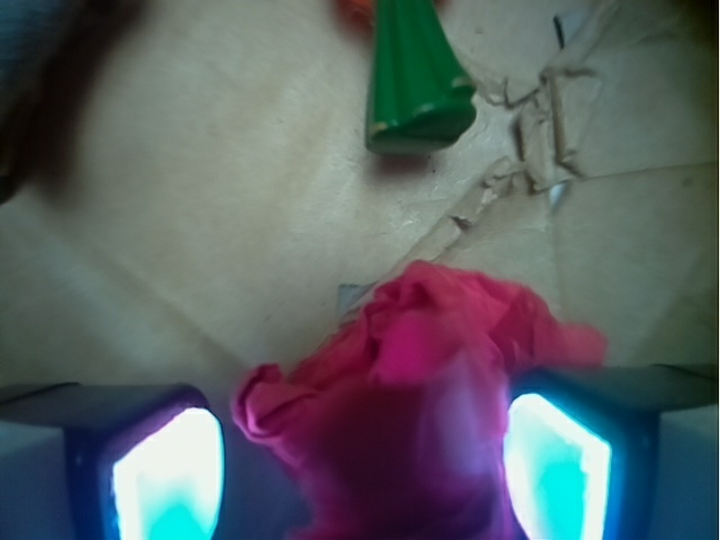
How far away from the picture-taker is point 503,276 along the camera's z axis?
0.283 ft

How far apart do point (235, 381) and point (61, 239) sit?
5.7 cm

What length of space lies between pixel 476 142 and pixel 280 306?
0.196 ft

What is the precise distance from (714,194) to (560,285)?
1.74 inches

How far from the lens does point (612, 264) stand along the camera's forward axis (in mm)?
83

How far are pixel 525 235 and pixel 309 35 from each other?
0.069 meters

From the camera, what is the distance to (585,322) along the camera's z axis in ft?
0.278

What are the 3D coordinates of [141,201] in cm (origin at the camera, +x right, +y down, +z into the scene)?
(-4.9, -1.8, 8.9)

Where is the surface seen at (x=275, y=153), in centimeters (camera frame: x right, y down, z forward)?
(-1.6, -2.9, 8.7)

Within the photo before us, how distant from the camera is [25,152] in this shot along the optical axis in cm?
8.8

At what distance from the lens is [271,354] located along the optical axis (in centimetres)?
9.0

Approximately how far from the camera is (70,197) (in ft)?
0.292

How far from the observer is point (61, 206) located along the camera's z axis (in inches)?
3.51

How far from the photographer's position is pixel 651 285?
82 millimetres

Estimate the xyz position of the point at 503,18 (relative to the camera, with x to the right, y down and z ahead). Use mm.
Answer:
(38, -60, 82)

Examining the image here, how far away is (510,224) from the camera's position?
0.085m

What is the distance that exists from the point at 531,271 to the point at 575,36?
0.185ft

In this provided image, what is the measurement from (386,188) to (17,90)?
91 millimetres
